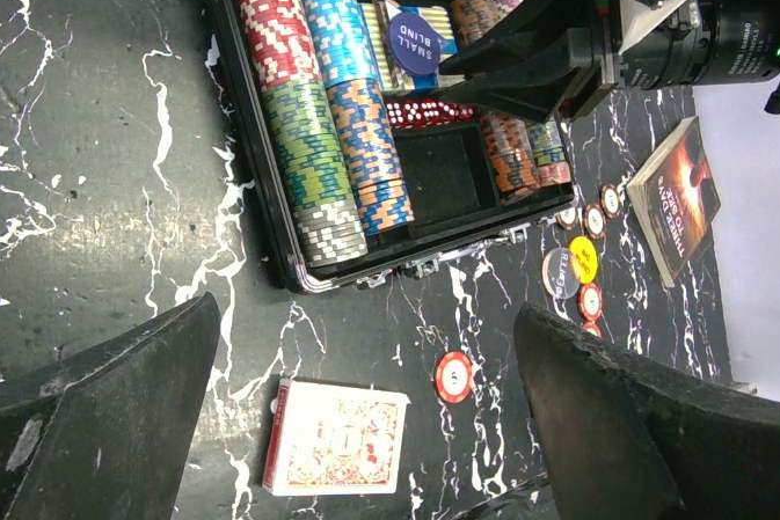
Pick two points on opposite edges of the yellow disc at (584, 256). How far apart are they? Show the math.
Real span ≈ 4.8 cm
Endpoints: (581, 236), (588, 282)
Span in pixels = √((588 − 581)² + (282 − 236)²) = 47 px
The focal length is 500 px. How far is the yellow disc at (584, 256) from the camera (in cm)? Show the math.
Distance = focal length × real span ÷ span in pixels = 500 × 4.8 ÷ 47 = 51.1 cm
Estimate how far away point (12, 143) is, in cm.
24.8
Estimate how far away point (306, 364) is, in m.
0.329
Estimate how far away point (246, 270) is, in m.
0.311
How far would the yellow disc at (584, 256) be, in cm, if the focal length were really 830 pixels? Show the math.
Distance = focal length × real span ÷ span in pixels = 830 × 4.8 ÷ 47 = 84.8 cm
